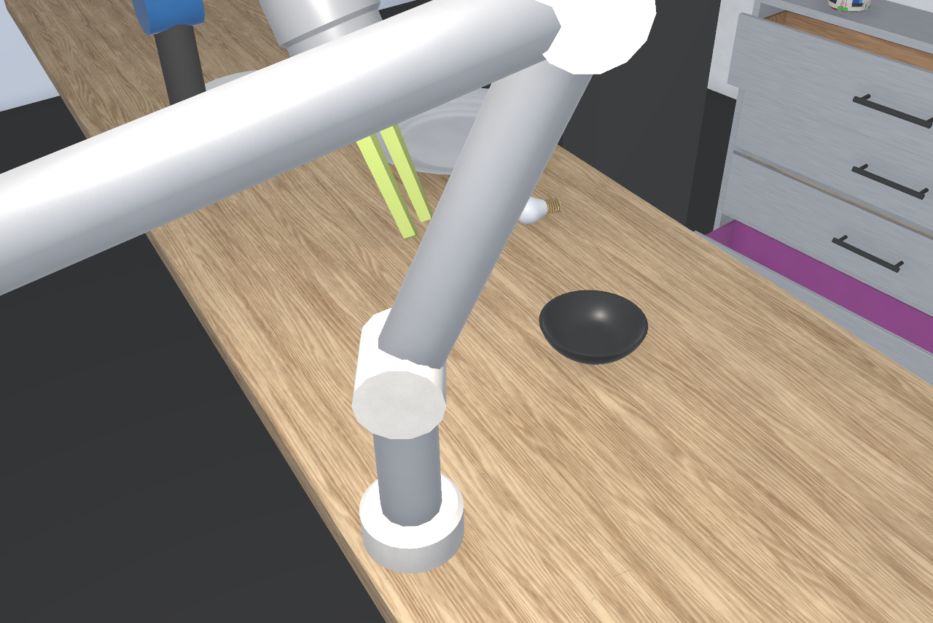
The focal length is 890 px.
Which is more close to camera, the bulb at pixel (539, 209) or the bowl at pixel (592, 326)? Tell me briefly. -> Closer: the bowl
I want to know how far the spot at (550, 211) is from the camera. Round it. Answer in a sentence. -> I'd say 98 cm.
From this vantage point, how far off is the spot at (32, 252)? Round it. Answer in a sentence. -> It's about 34 cm away.
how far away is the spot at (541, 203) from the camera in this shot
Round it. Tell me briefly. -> Estimated at 97 cm.
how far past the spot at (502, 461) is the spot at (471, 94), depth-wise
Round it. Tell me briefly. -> About 52 cm further away.
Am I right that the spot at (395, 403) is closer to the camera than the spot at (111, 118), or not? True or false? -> True
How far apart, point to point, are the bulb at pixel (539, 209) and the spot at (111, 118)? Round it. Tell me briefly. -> 64 cm or so.
